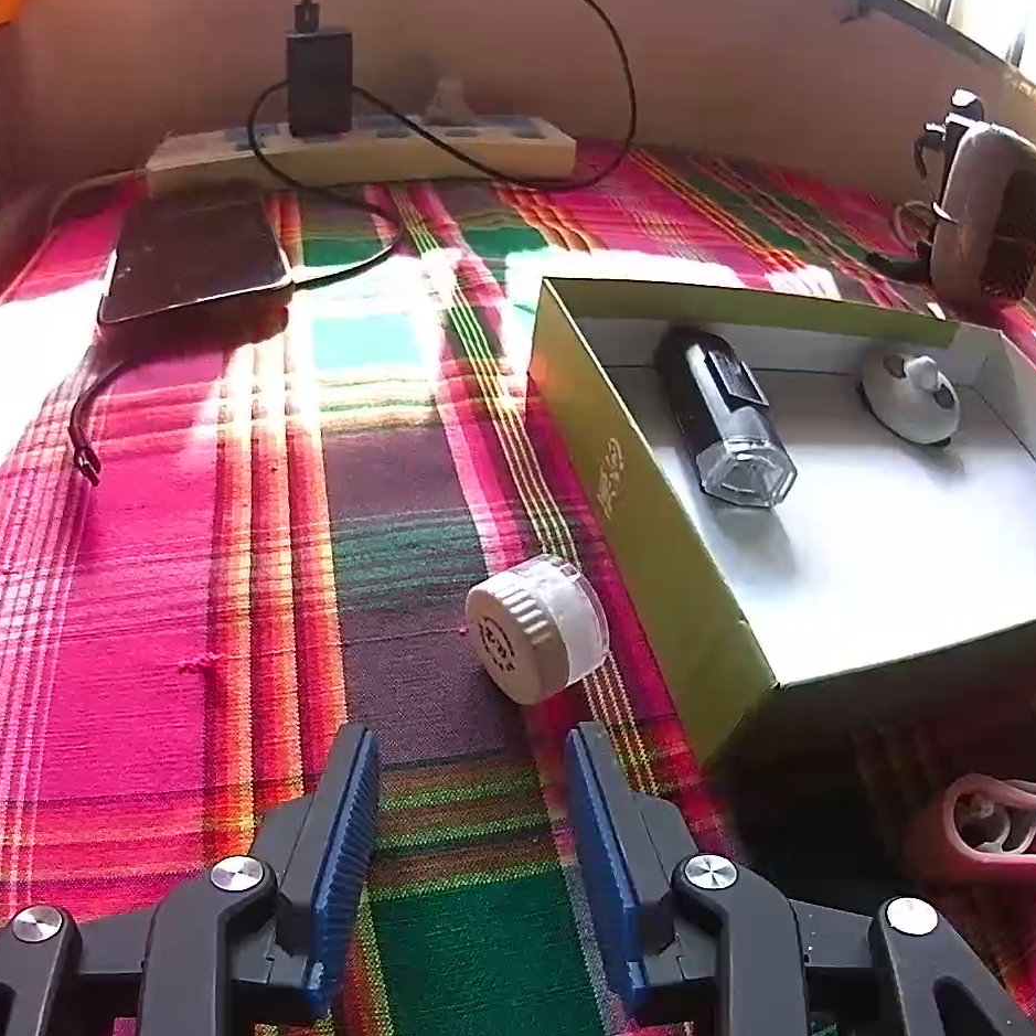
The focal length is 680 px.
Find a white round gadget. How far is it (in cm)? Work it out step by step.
Pixel: (538, 629)
Edges: (509, 569), (567, 685)
Apparent size = √((567 − 509)² + (685 − 569)²) = 130 px
True size ≈ 2.5 cm
Depth = focal length × true size ÷ apparent size = 680 × 2.5 ÷ 130 = 13.1 cm
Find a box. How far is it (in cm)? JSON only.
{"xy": [907, 574], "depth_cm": 17.9}
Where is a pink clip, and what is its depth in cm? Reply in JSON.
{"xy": [974, 833], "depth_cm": 11.6}
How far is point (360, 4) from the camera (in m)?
0.349
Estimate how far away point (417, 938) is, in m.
0.112
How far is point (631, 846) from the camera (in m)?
0.084
